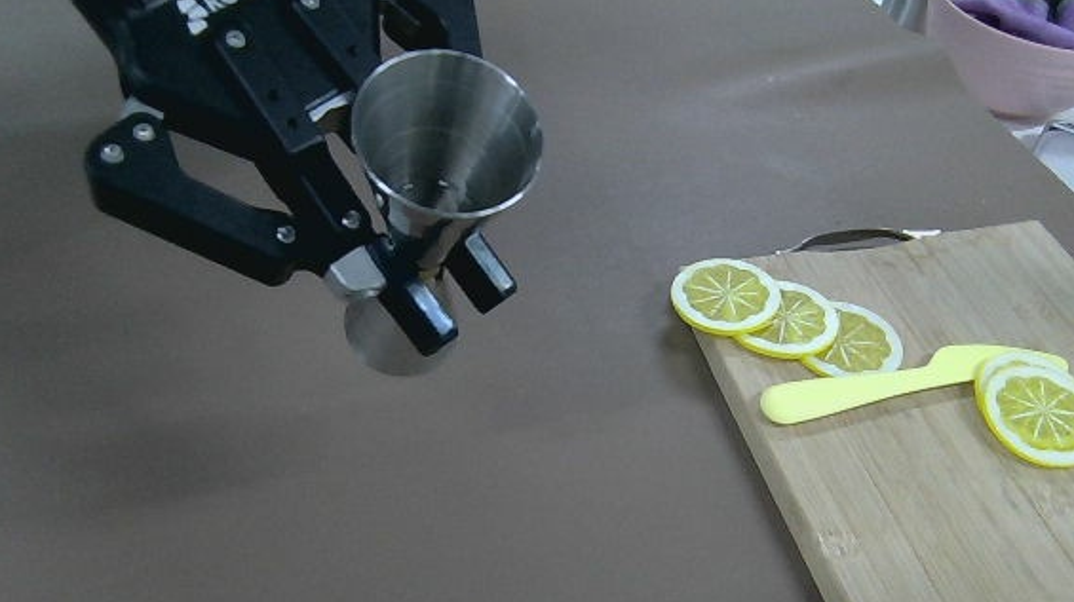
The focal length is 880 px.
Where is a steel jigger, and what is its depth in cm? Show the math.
Pixel: (445, 130)
Edge pixels: (439, 349), (448, 49)
Span in pixels = √((448 − 439)² + (349 − 49)²) = 300 px
Physical span ≈ 8.7 cm
Depth = focal length × physical span ÷ span in pixels = 880 × 8.7 ÷ 300 = 25.5 cm
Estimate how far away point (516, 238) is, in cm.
52.9
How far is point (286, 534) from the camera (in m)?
0.392
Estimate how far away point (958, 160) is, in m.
0.604
